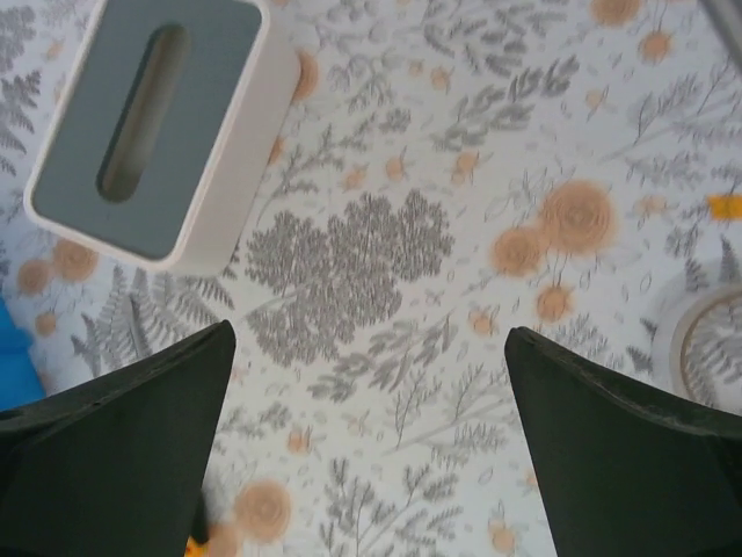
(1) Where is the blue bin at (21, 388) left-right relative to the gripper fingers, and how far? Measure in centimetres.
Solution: 25.2 cm to the left
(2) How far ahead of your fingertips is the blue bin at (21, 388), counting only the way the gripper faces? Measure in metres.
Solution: 0.065 m
